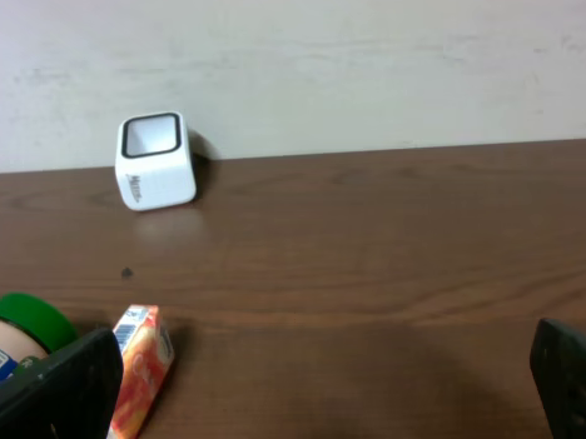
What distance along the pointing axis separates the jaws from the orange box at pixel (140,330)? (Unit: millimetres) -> 129
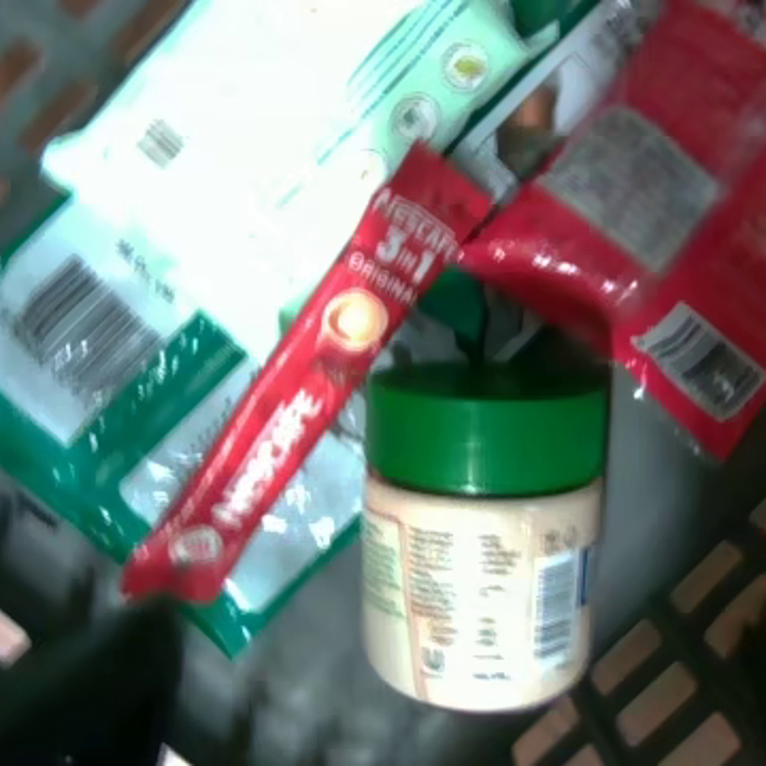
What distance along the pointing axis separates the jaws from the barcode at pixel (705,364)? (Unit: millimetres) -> 121
